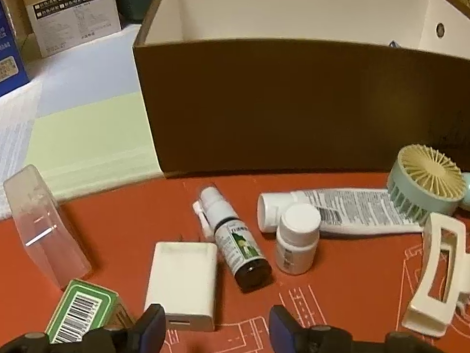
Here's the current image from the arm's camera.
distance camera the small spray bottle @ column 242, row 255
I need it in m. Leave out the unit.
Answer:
0.223
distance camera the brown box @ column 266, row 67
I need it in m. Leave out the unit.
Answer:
0.213
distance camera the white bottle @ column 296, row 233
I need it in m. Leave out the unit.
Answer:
0.206
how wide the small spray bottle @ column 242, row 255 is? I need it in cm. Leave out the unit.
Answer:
2.3
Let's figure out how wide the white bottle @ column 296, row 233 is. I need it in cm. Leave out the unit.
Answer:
2.6
